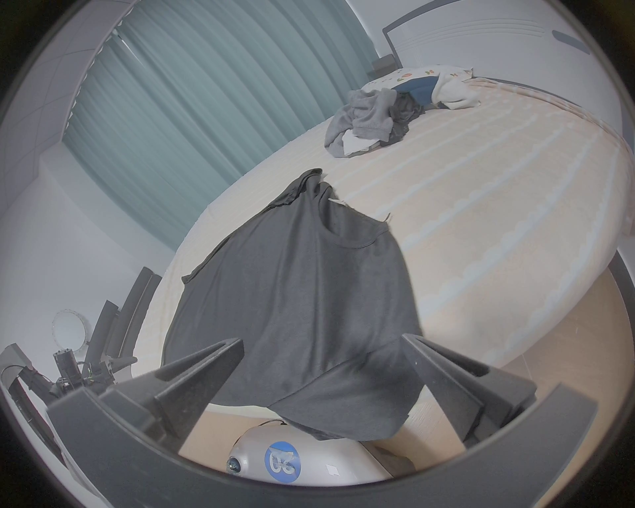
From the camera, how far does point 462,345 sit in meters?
0.106

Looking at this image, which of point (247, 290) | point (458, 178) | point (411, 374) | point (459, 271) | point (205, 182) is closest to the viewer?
point (411, 374)

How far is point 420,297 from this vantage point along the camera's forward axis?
14.9 centimetres

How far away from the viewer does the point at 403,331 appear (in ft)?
0.440

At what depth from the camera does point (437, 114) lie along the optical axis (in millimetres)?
344

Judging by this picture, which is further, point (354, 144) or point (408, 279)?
point (354, 144)

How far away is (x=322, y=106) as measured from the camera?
1.201 meters

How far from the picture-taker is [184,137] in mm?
1168

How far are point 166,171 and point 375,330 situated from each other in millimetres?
2252

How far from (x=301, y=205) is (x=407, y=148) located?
0.872 feet

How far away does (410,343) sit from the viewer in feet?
0.260

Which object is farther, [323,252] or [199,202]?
[199,202]

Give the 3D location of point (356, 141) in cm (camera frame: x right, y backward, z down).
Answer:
(9.8, -37.5, -28.3)

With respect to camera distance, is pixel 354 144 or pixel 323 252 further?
pixel 354 144

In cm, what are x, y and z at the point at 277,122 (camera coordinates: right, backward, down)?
(-34.3, -125.6, -115.5)

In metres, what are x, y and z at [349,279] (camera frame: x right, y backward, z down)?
(0.039, -0.198, 0.030)

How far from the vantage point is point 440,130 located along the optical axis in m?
0.291

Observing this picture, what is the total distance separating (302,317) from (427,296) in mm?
138

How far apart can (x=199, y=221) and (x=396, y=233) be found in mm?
1390

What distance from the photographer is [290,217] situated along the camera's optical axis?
1.187 feet

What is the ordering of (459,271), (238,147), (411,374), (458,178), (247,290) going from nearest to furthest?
1. (411,374)
2. (459,271)
3. (458,178)
4. (247,290)
5. (238,147)

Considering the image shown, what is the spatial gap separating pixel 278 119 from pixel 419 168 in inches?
59.59

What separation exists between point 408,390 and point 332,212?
10.05 inches
